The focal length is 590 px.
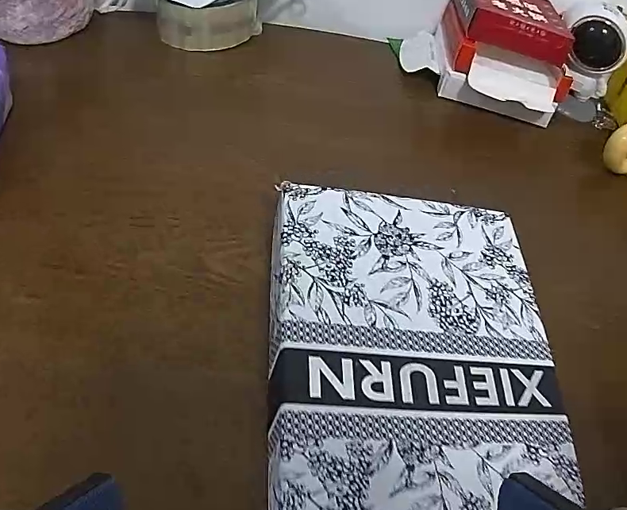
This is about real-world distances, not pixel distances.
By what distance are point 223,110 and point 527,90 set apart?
0.282m

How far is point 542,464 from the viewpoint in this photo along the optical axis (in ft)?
0.890

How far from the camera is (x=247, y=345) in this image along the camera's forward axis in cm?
33.3

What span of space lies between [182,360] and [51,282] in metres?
0.099

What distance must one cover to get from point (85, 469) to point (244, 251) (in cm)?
17.0

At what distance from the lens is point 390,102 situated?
52.8 centimetres

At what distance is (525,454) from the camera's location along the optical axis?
0.274 metres

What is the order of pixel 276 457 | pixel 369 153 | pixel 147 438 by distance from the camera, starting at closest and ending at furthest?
pixel 276 457, pixel 147 438, pixel 369 153

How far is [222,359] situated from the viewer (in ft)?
1.064

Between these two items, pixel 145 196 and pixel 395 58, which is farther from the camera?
pixel 395 58

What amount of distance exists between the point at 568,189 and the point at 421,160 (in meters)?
0.141

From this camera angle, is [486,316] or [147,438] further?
[486,316]

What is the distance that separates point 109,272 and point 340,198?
0.151 m

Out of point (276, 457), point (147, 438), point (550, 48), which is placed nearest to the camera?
point (276, 457)

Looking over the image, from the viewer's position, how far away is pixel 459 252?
0.359 metres

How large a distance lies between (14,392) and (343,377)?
177mm

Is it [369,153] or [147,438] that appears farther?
[369,153]

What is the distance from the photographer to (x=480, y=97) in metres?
0.541

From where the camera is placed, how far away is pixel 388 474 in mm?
256

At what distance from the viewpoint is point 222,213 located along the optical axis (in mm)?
399

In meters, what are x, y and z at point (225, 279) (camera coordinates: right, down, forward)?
(-0.054, 0.014, 0.362)

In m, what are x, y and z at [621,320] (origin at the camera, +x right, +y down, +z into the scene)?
(0.233, 0.043, 0.403)

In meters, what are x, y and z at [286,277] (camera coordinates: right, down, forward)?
(-0.014, 0.012, 0.322)
